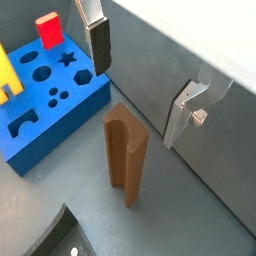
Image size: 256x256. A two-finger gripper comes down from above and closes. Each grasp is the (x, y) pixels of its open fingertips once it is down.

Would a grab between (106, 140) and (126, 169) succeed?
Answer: No

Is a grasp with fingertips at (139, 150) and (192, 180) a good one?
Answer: No

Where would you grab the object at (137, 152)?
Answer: [[95, 137], [157, 151]]

